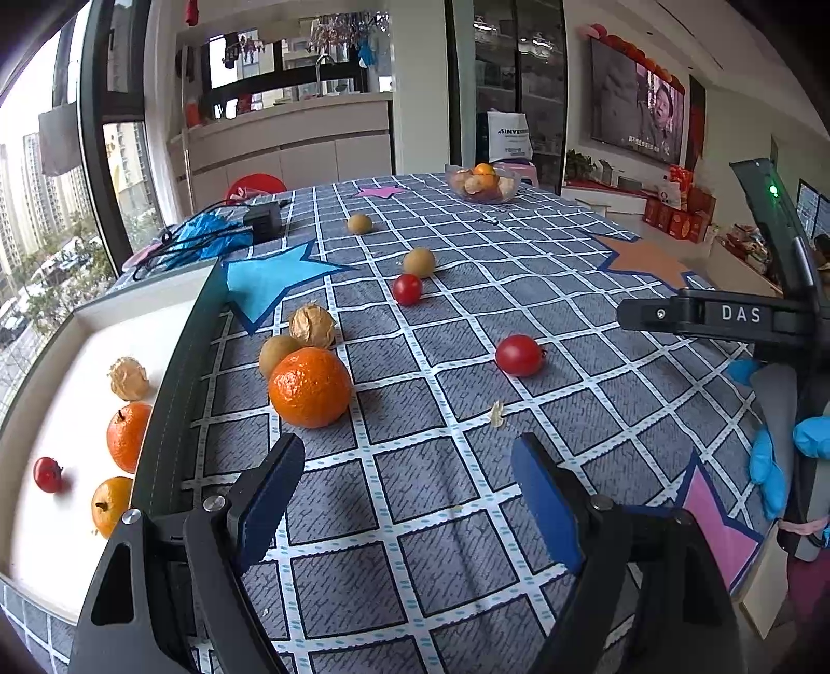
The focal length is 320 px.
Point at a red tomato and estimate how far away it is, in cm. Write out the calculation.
Position in the image: (519, 354)
Edge pixels: (504, 373), (535, 340)
Apparent size = √((535 - 504)² + (373 - 340)²) = 45 px
Physical size ≈ 2.4 cm
Depth = focal length × physical size / apparent size = 320 × 2.4 / 45 = 17.1 cm
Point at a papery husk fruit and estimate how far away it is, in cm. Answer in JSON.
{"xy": [313, 325], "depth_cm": 17.8}
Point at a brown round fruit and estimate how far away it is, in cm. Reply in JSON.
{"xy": [419, 262], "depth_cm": 24.3}
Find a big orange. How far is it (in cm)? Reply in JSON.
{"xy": [310, 388], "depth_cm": 13.0}
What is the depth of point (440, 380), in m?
0.167
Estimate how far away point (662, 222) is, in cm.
219.0
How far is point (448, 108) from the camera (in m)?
1.248
